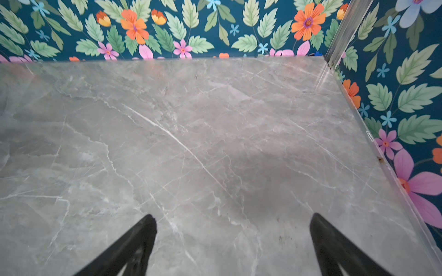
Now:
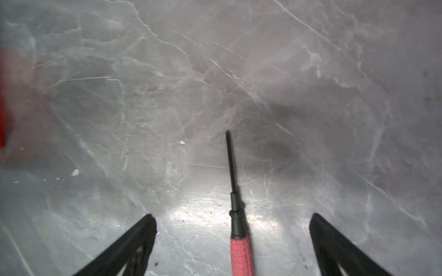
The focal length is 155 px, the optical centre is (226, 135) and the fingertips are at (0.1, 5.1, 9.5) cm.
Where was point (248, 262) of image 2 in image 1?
out of view
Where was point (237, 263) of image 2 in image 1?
out of view
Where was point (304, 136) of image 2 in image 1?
[204, 265]
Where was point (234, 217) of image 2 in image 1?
out of view
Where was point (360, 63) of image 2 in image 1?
[243, 207]
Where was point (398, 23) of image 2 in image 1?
[263, 184]
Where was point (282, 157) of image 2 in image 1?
out of view
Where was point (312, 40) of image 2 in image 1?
[217, 188]
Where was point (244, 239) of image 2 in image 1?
out of view
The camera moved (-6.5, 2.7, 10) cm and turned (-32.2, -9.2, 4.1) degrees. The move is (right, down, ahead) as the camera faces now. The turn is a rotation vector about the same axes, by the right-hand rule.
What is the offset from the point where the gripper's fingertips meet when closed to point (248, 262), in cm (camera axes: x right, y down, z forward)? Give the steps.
Match in image 1: out of view, so can't triangulate
Depth ≈ 15.6 cm
Right of the camera ≈ 2.2 cm
Down from the camera ≈ 12.0 cm
From the fingertips = (right, down, depth) - fingertips = (2.2, 12.0, 15.6) - (0.1, 5.1, 9.5) = (2.1, 6.9, 6.1) cm
Would the fingertips close on that exact spot? no
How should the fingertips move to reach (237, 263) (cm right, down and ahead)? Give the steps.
Match in image 1: out of view, so can't triangulate
Depth ≈ 15.6 cm
Right of the camera ≈ 1.1 cm
Down from the camera ≈ 12.0 cm
From the fingertips = (right, down, depth) - fingertips = (1.1, 12.0, 15.6) - (0.1, 5.1, 9.5) = (1.0, 6.9, 6.1) cm
Would the fingertips close on that exact spot? no
